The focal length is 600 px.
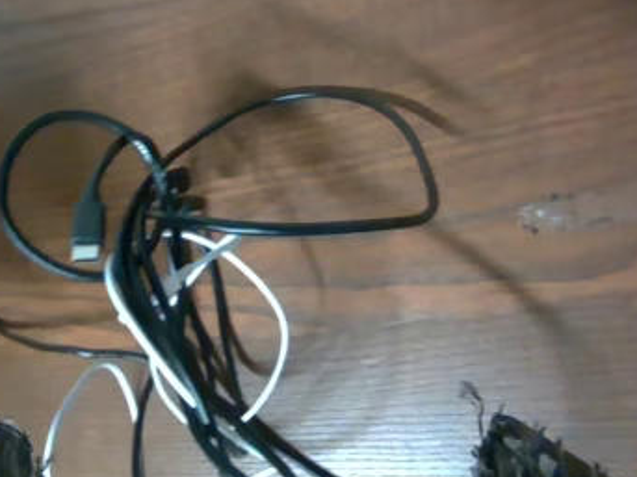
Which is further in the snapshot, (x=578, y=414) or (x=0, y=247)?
(x=0, y=247)

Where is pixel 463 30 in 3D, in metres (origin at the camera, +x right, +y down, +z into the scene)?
(0.068, -0.099, 0.305)

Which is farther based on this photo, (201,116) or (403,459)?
(201,116)

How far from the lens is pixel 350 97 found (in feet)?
1.041

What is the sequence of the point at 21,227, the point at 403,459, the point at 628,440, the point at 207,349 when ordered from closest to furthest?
the point at 628,440 < the point at 403,459 < the point at 207,349 < the point at 21,227

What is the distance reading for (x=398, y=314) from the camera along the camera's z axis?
0.310 m

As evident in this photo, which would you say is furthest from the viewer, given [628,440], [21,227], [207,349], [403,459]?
[21,227]

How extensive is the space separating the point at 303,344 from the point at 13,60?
10.58 inches

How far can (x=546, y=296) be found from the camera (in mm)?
292

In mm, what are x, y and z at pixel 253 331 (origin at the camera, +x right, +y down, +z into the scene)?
(-37, 52, 331)

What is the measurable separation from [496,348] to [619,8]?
0.160m

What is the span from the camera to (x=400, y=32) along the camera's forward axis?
31.3 centimetres

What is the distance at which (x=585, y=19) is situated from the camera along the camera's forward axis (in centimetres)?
29.1

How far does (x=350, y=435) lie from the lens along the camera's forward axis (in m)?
0.315

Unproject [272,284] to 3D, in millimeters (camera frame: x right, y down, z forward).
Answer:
(-26, 26, 329)

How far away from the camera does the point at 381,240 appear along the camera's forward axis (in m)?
0.313

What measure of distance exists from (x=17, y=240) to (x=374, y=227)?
0.770 feet

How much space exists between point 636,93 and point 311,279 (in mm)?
169

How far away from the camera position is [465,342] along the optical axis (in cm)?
30.1

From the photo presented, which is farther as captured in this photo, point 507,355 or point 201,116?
point 201,116

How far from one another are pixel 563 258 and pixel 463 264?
43mm

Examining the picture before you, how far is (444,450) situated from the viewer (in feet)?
0.992

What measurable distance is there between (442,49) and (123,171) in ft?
0.627
